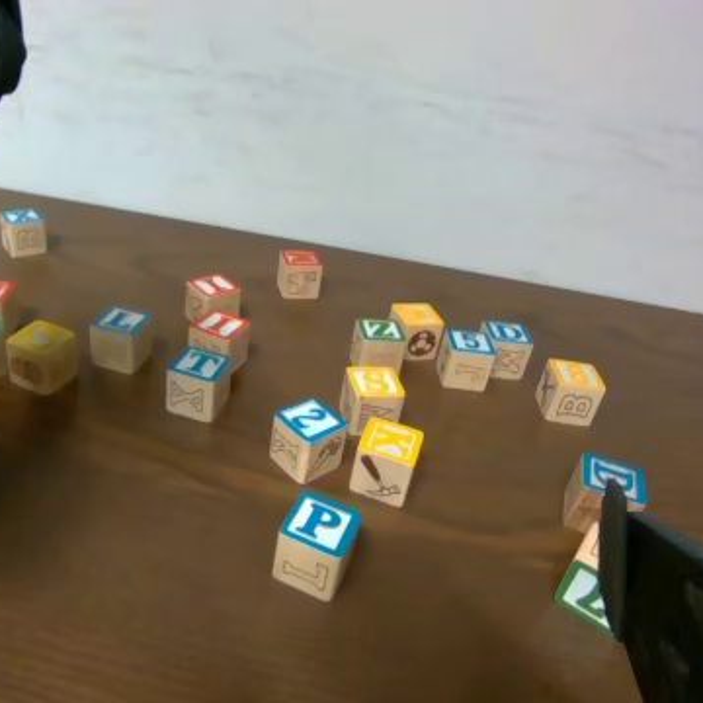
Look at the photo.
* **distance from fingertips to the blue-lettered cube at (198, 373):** 27cm.
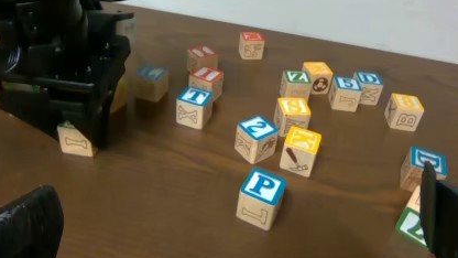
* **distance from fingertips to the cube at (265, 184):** 19cm.
